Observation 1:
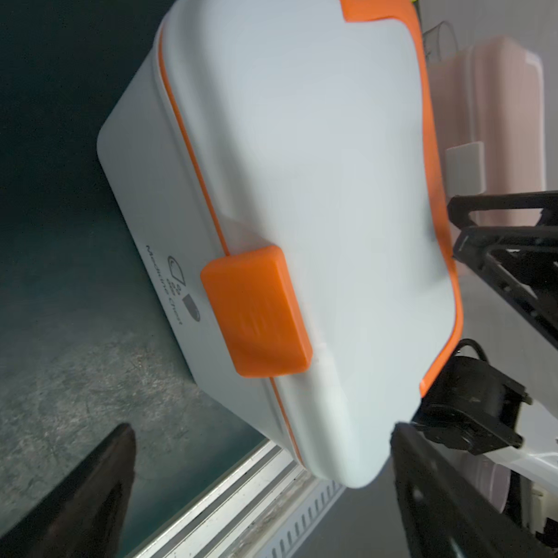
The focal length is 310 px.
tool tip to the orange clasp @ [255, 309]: 46 mm
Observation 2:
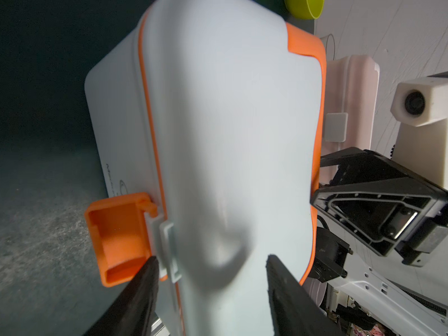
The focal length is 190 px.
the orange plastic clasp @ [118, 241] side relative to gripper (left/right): Left
